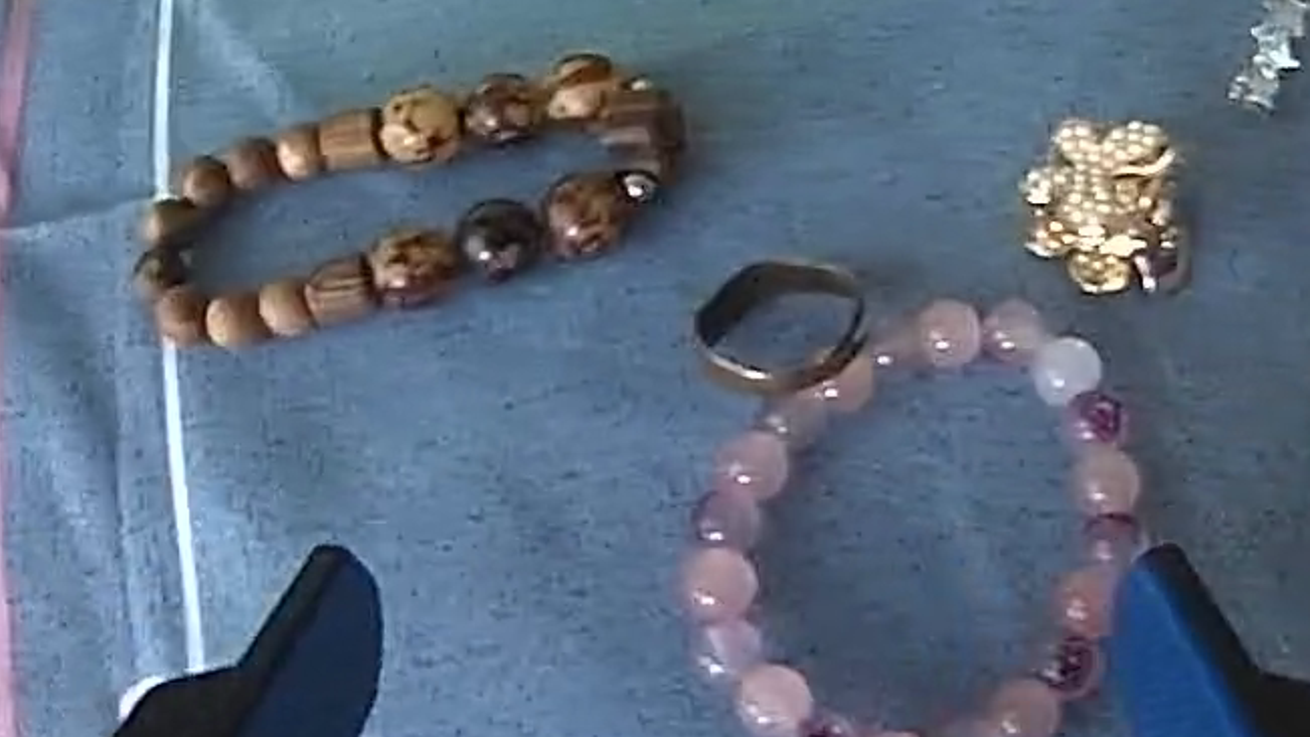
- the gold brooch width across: 1.9 cm.
